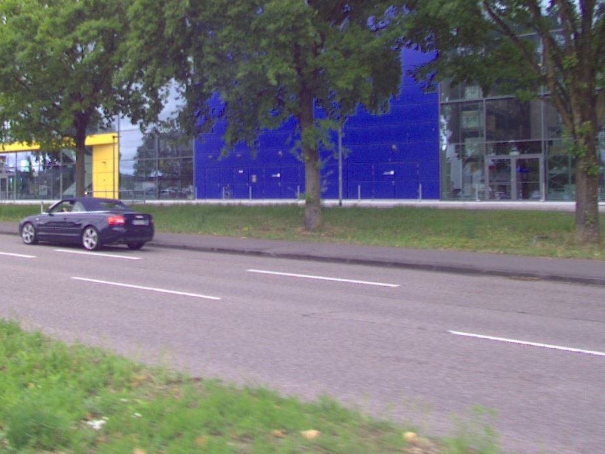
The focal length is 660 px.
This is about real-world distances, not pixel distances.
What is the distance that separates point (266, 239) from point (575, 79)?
932cm

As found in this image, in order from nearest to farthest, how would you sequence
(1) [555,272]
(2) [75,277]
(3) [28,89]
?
(2) [75,277], (1) [555,272], (3) [28,89]

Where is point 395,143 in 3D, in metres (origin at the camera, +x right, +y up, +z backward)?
(5.02, 4.54, -38.29)

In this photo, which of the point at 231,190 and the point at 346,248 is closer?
the point at 346,248

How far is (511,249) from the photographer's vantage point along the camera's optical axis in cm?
1850

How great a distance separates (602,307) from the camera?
1029 cm

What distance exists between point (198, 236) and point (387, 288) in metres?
11.8

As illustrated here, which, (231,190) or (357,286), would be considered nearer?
(357,286)

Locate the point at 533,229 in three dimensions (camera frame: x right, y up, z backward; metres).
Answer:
(6.84, -0.01, -21.80)

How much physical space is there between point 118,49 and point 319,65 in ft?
25.8

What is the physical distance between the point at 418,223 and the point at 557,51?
6.94 metres

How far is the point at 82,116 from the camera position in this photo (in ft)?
94.2

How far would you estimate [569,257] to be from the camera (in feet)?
54.3

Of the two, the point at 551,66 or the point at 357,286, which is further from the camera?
the point at 551,66

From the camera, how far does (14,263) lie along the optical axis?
1288cm

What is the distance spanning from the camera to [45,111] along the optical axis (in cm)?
2478

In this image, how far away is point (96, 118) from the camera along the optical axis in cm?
3152

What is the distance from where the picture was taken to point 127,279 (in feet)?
36.0

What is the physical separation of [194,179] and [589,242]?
30402 mm

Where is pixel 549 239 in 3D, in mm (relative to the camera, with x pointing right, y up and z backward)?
(6723, -263, -20090)

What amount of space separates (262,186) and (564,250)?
2599 centimetres

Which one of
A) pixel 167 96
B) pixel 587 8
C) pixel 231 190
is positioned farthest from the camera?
pixel 231 190

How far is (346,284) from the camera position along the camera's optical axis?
38.2 ft
